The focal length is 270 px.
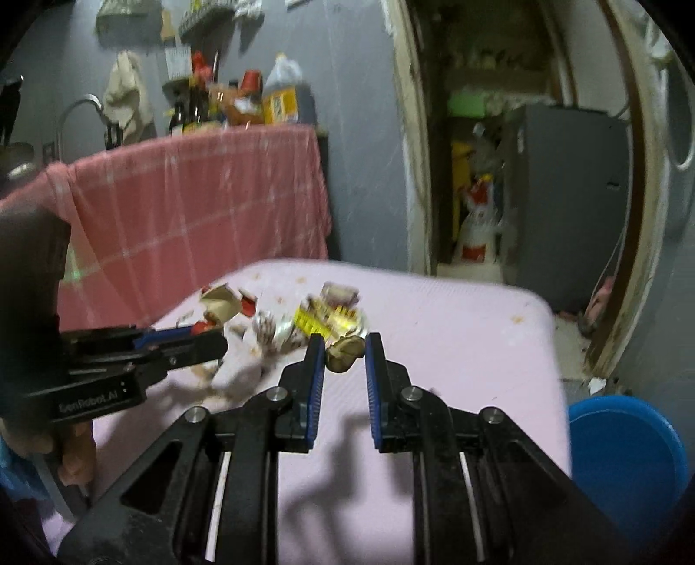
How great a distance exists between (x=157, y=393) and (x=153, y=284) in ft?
0.660

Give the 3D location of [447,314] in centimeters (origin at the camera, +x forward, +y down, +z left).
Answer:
(25.4, 3.8, -10.6)

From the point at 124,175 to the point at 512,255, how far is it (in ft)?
4.323

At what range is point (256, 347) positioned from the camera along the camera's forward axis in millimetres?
238

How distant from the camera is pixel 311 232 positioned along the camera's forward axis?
0.635 m

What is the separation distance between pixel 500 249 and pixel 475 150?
0.594m

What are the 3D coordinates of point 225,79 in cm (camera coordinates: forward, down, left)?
(69.8, -71.0, 42.2)

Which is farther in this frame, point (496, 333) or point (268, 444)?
point (496, 333)

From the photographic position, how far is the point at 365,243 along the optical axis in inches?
29.68

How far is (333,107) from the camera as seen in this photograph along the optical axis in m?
0.609

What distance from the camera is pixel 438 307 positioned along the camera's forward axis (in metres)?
0.267

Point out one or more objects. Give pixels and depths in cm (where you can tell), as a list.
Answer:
- blue bucket (626, 456)
- yellow wrapper (311, 321): 22.9 cm
- small brown scrap (344, 350): 12.1 cm
- pink checked cloth (196, 204): 36.1 cm

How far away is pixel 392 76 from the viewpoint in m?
0.510

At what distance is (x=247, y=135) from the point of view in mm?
419

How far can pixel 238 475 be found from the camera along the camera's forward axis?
0.147 feet

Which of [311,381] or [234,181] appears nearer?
[311,381]

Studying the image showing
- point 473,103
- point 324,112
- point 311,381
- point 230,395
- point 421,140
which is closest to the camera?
point 311,381

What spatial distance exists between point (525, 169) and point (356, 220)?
2.221 ft
